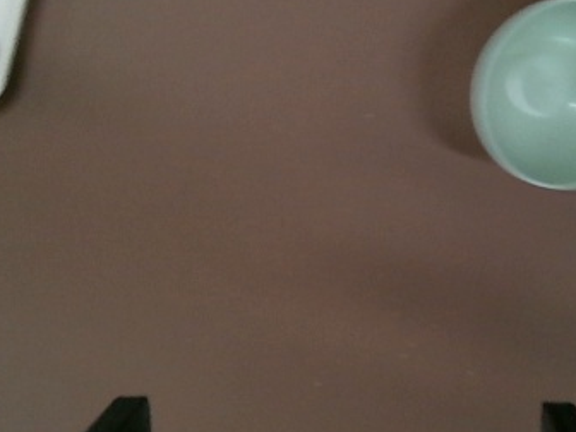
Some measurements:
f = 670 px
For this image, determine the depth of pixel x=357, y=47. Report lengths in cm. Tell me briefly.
Along the camera's viewing axis, pixel x=357, y=47 is 43.3 centimeters out.
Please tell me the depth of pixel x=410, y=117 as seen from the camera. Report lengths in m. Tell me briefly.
Pixel x=410, y=117 is at a depth of 0.445 meters.
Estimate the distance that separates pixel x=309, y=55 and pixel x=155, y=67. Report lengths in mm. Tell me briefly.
Between pixel x=309, y=55 and pixel x=155, y=67, the distance is 101 millimeters.
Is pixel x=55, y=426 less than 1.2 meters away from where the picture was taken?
Yes
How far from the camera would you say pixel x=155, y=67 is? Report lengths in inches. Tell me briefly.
Pixel x=155, y=67 has a depth from the camera of 17.7 inches.
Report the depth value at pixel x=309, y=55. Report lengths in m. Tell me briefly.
Relative to the camera, pixel x=309, y=55 sits at a depth of 0.438 meters.
